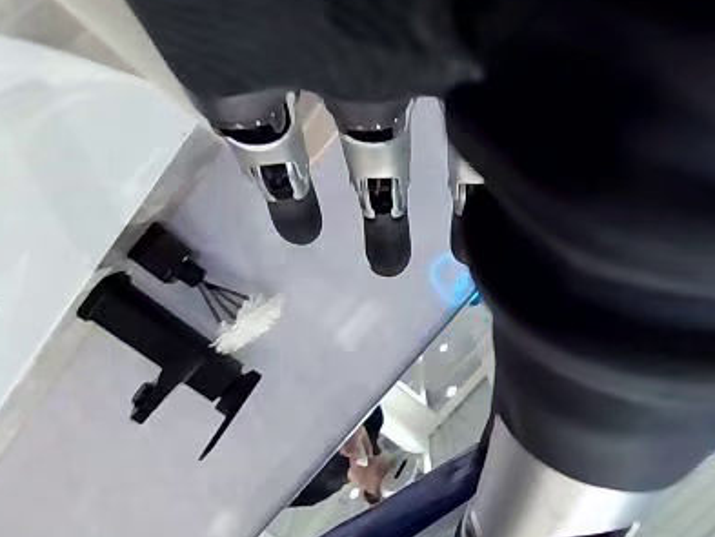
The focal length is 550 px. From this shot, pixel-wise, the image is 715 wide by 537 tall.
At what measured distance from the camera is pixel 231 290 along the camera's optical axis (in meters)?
0.591

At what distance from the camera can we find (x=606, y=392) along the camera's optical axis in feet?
0.226

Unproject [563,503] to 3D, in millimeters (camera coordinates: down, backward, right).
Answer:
(40, -85, 35)

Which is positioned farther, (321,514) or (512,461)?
(321,514)

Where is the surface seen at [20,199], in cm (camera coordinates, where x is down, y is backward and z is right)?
(-4.8, -48.4, -25.2)

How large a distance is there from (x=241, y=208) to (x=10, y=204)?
189mm

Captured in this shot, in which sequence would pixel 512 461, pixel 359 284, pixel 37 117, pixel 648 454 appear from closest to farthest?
pixel 648 454, pixel 512 461, pixel 37 117, pixel 359 284

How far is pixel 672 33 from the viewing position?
0.043 metres

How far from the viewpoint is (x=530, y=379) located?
80mm

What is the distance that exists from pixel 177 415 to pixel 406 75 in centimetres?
64.8

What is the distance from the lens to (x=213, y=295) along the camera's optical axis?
0.598m

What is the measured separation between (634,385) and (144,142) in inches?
18.65

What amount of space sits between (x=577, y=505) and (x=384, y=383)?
1.830ft

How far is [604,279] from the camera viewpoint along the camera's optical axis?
57 millimetres

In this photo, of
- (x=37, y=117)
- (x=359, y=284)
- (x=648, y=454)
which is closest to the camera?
(x=648, y=454)

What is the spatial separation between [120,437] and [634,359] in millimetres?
695

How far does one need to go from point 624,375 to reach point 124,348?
645mm

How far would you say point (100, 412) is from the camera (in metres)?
0.657

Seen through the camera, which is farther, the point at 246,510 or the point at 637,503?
the point at 246,510

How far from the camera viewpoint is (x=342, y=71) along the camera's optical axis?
7.6 cm

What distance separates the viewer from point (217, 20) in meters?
0.078

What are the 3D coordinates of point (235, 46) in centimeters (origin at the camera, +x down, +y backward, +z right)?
(-2.9, -8.2, -1.5)
